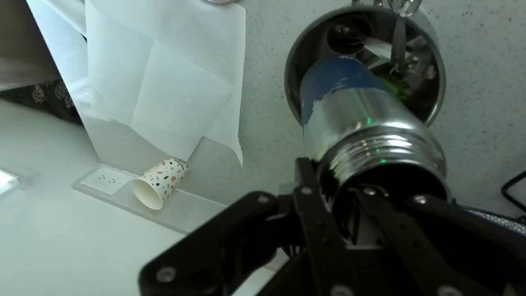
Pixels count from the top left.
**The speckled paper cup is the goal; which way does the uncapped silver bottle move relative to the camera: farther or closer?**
farther

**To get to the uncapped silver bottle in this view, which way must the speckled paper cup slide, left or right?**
right

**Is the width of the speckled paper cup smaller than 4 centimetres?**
no

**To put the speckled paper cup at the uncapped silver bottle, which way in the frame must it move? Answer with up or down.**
up

